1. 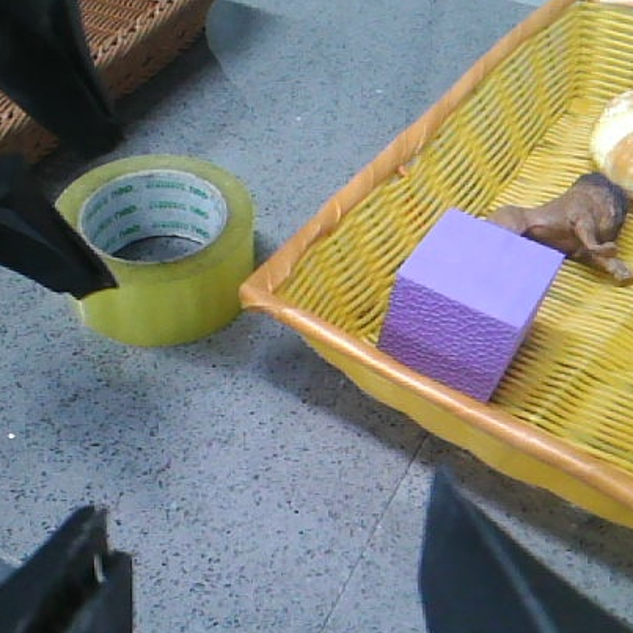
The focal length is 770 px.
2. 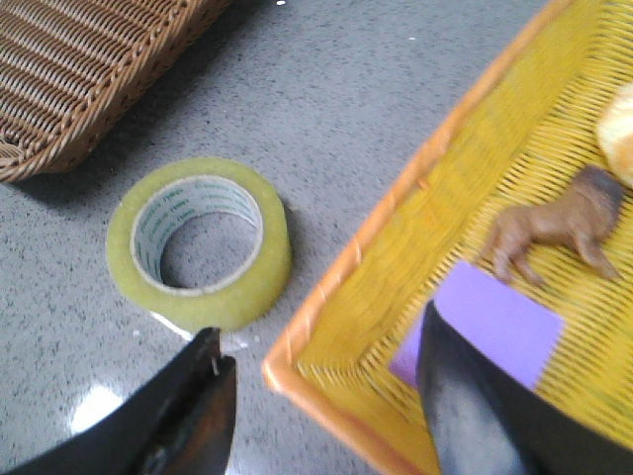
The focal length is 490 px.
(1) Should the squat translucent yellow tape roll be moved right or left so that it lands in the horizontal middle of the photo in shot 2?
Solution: Right.
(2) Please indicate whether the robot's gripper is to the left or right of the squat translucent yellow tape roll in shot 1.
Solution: Right.
